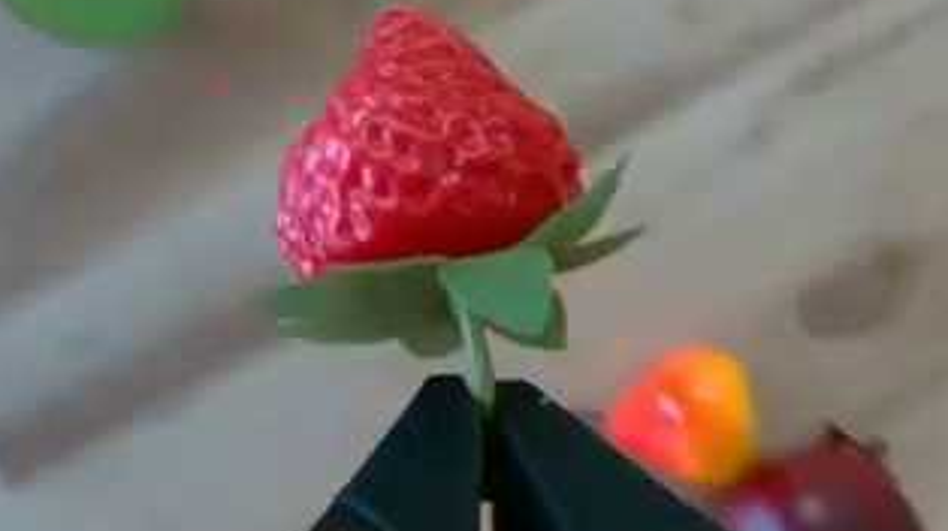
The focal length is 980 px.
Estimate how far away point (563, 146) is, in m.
0.104
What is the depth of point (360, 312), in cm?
10.1
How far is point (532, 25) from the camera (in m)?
0.253
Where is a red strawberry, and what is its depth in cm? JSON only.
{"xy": [430, 167], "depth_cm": 9.5}
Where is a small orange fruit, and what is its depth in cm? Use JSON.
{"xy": [680, 423], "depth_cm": 23.0}
